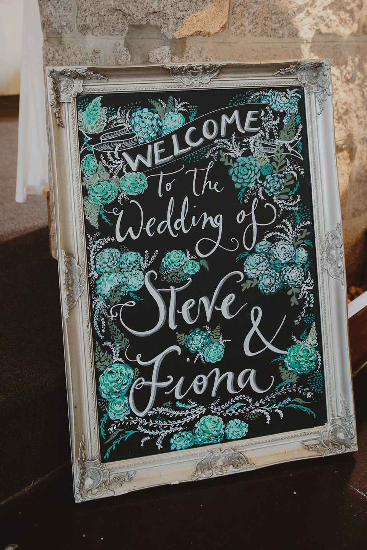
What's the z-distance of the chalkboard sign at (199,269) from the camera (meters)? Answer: 1.305
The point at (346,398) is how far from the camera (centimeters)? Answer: 138.9
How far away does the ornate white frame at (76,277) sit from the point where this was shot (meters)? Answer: 1.238
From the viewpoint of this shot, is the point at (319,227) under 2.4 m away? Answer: yep
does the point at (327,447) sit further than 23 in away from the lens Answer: yep
